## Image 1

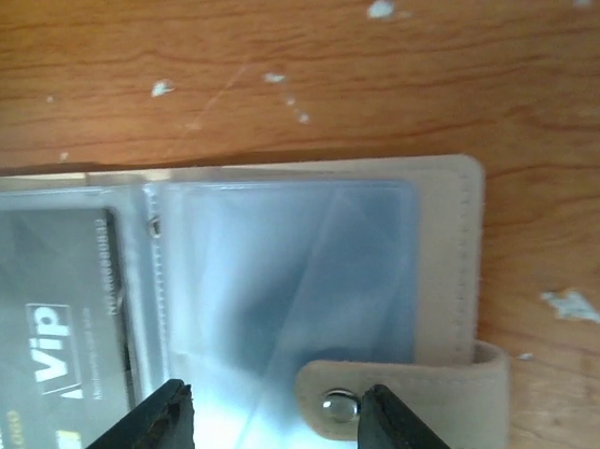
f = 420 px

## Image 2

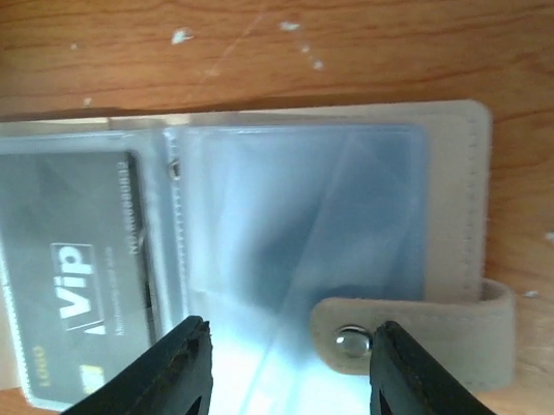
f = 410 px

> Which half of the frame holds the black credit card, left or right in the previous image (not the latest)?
Left.
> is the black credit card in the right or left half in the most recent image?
Left.
